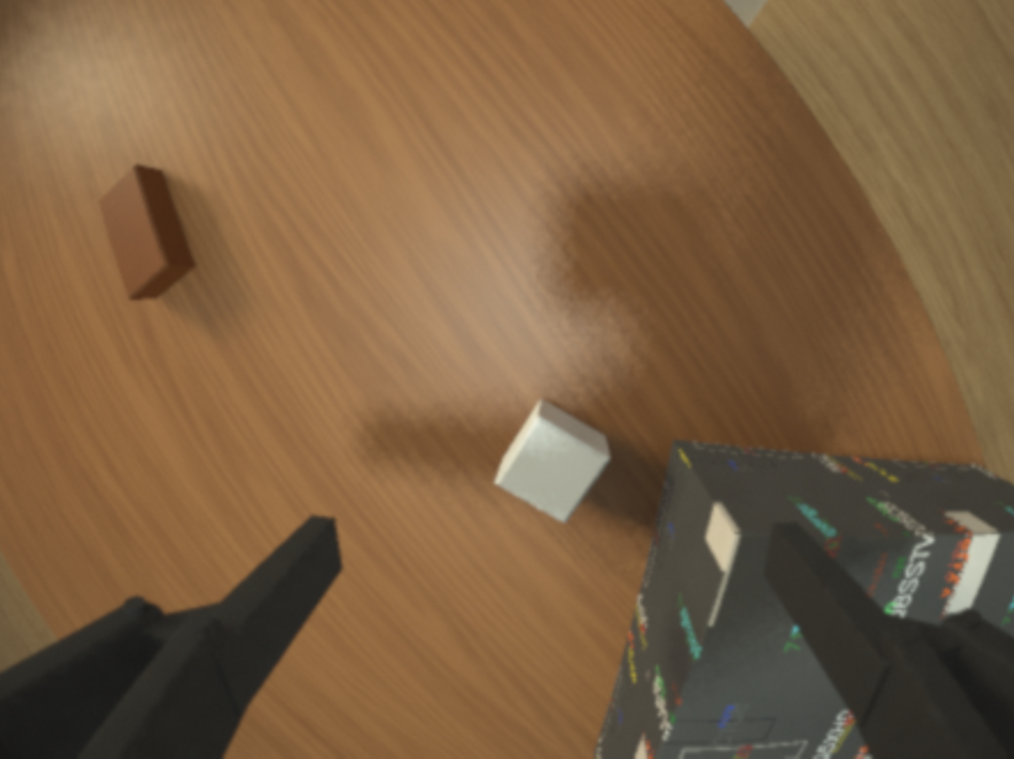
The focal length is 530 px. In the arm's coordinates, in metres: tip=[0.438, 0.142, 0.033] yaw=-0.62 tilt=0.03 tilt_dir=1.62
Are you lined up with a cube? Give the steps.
Cube: at (554, 462)
Spot straight below the gripper: (558, 463)
Offset right in the picture ≈ -0.002 m
Offset up in the picture ≈ 0.001 m
Picture right, in the arm's axes = (cos(yaw), sin(yaw)) = (cos(-0.62), sin(-0.62)) = (0.814, -0.581)
Picture up, in the arm's axes = (-sin(yaw), cos(yaw)) = (0.581, 0.814)
Move = offset right × picture right + offset up × picture up = -0.002 × (0.814, -0.581) + 0.001 × (0.581, 0.814) = (-0.001, 0.002) m
Goal = tip + move = (0.438, 0.142) + (-0.001, 0.002) = (0.437, 0.144) m
Distance to move = √((-0.001)² + 0.002²) = 0.002 m
Lined up (within 0.02 m)? 0.002 < 0.02, so yes
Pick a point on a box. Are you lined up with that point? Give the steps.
Box: at (737, 640)
Spot straight below the gripper: (558, 463)
Offset right in the picture ≈ 0.053 m
Offset up in the picture ≈ -0.036 m
Picture right, in the arm's axes = (cos(yaw), sin(yaw)) = (cos(-0.62), sin(-0.62)) = (0.814, -0.581)
Picture up, in the arm's axes = (-sin(yaw), cos(yaw)) = (0.581, 0.814)
Move = offset right × picture right + offset up × picture up = 0.053 × (0.814, -0.581) + (-0.036) × (0.581, 0.814) = (0.022, -0.060) m
Goal = tip + move = (0.438, 0.142) + (0.022, -0.060) = (0.460, 0.082) m
Distance to move = √(0.022² + (-0.060)²) = 0.064 m
Lined up (within 0.02 m)? 0.064 ≥ 0.02, so no
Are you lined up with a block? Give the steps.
Block: at (145, 232)
Spot straight below the gripper: (558, 463)
Offset right in the picture ≈ -0.182 m
Offset up in the picture ≈ 0.088 m
Picture right, in the arm's axes = (cos(yaw), sin(yaw)) = (cos(-0.62), sin(-0.62)) = (0.814, -0.581)
Picture up, in the arm's axes = (-sin(yaw), cos(yaw)) = (0.581, 0.814)
Move = offset right × picture right + offset up × picture up = -0.182 × (0.814, -0.581) + 0.088 × (0.581, 0.814) = (-0.097, 0.177) m
Goal = tip + move = (0.438, 0.142) + (-0.097, 0.177) = (0.341, 0.319) m
Distance to move = √((-0.097)² + 0.177²) = 0.202 m
Lined up (within 0.02 m)? 0.202 ≥ 0.02, so no
